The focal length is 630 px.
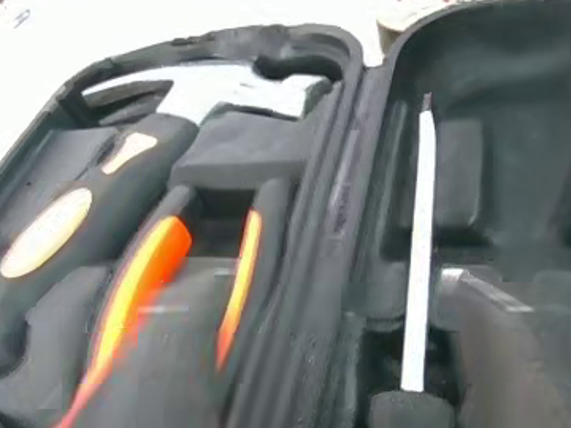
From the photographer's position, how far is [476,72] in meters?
0.211

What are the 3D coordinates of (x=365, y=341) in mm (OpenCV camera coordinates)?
(19, 30, 146)

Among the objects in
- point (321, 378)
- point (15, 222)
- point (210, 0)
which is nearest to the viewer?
point (321, 378)

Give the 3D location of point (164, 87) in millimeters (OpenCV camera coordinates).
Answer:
(-47, -49, 248)

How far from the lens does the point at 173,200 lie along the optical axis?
0.196 meters

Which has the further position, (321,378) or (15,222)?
(15,222)

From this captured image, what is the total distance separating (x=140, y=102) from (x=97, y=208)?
2.65 inches

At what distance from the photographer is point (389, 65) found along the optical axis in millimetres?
207

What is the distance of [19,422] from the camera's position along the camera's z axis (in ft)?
0.520

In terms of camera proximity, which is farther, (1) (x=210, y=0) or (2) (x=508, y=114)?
(1) (x=210, y=0)

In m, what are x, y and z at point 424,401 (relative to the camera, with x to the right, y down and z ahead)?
(0.037, 0.050, 0.164)

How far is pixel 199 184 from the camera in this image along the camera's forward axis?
7.86 inches

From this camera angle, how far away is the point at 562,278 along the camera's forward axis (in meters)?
0.142

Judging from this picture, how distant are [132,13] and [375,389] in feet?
0.950

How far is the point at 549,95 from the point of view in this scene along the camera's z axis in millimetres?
196

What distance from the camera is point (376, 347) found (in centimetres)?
14.7

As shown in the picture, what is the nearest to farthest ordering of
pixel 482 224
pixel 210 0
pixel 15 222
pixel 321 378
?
pixel 321 378
pixel 482 224
pixel 15 222
pixel 210 0

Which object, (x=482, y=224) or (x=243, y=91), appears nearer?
(x=482, y=224)

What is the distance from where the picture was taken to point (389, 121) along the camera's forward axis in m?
0.194

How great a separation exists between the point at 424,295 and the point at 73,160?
14.1 centimetres

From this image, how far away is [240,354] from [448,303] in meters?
0.051

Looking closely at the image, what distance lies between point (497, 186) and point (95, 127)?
0.500 feet

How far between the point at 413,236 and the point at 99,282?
90mm
